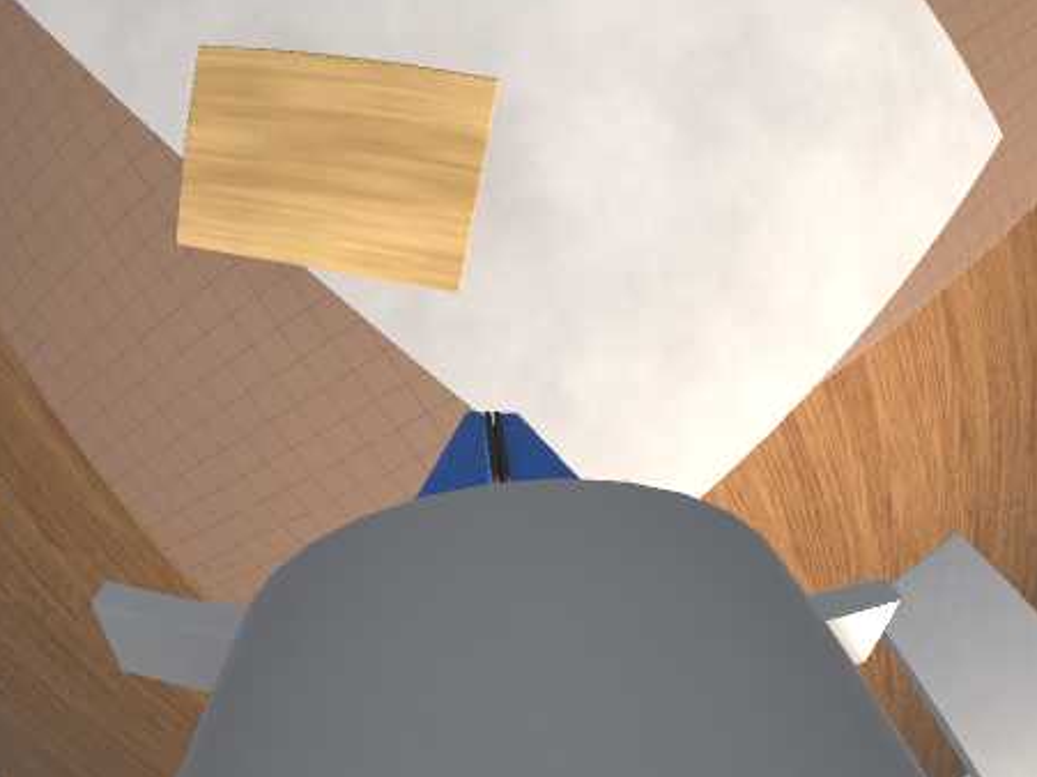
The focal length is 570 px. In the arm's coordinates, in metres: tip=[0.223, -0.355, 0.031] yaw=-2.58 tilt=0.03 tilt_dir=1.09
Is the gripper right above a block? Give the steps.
Block: pixel (334, 162)
Where the gripper would land: (487, 338)
Gap right in the picture ~ -0.045 m
Gap up in the picture ~ 0.062 m
Picture right, in the arm's axes = (cos(yaw), sin(yaw)) = (cos(-2.58), sin(-2.58)) = (-0.846, -0.533)
Picture up, in the arm's axes = (-sin(yaw), cos(yaw)) = (0.533, -0.846)
Move = gap right * picture right + gap up * picture up = -0.045 * (-0.846, -0.533) + 0.062 * (0.533, -0.846) = (0.071, -0.028) m
Goal = tip + move = (0.223, -0.355) + (0.071, -0.028) = (0.294, -0.383) m
Distance to move = sqrt(0.071**2 + (-0.028)**2) = 0.076 m
Lined up (within 0.02 m)? 0.076 >= 0.02, so no
